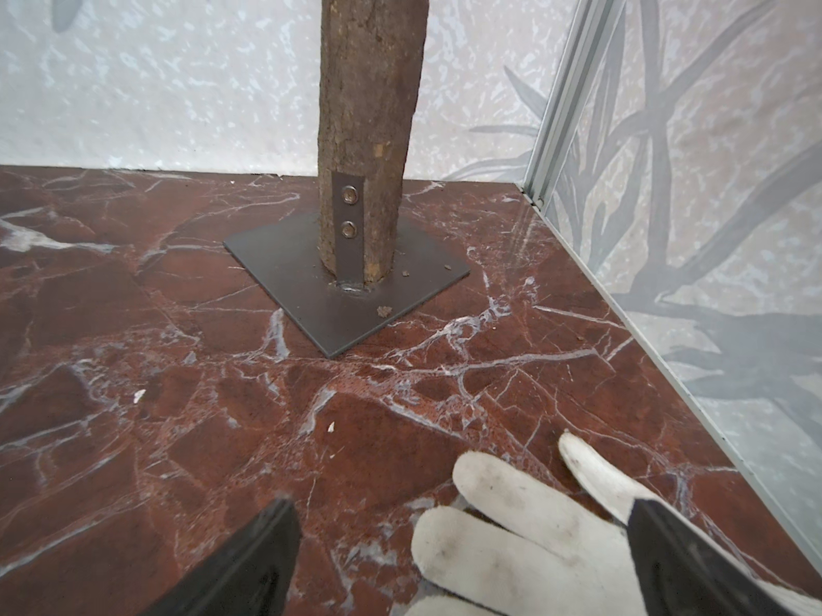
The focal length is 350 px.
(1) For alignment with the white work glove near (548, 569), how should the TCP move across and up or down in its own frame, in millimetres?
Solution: The gripper should go 40 mm to the right and 88 mm down.
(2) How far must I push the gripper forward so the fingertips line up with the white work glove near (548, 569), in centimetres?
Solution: About 3.6 cm.
